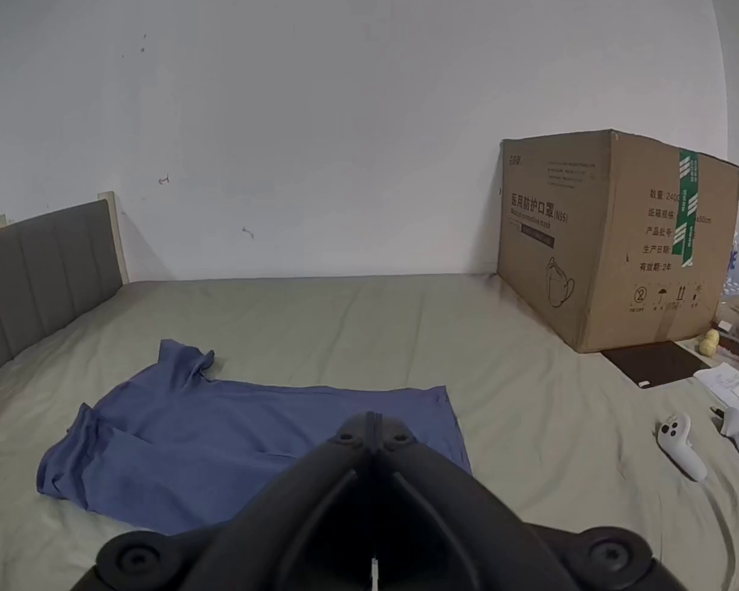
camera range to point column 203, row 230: 1.175 m.
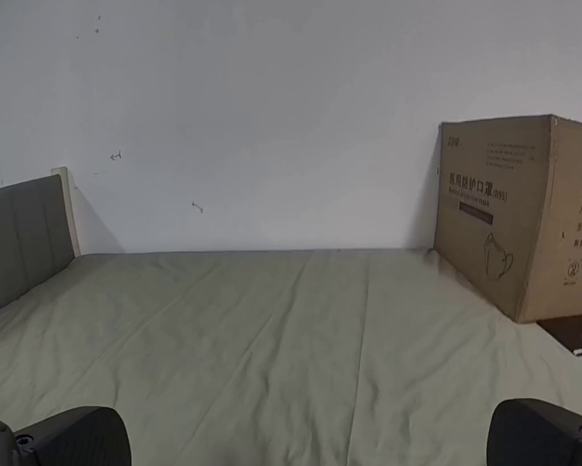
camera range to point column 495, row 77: 1.015 m.
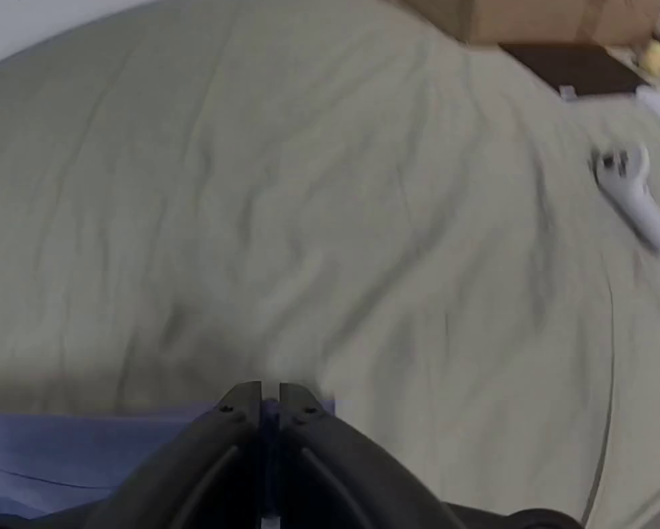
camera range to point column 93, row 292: 0.278 m.
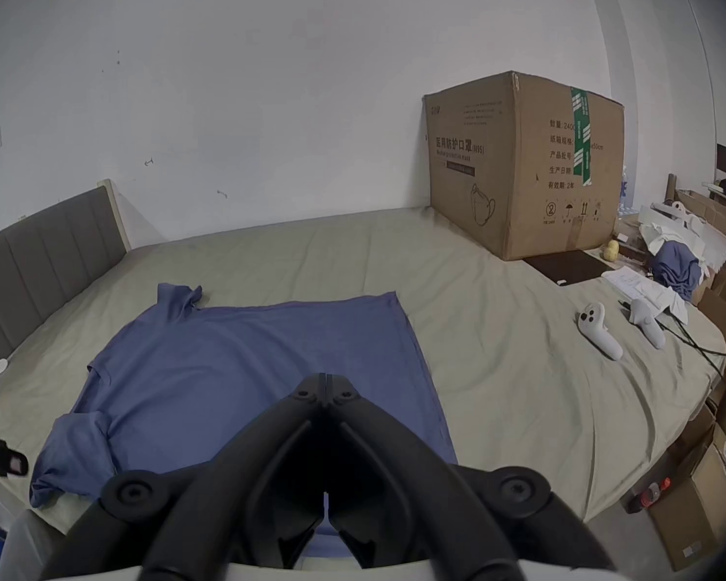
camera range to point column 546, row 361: 0.396 m.
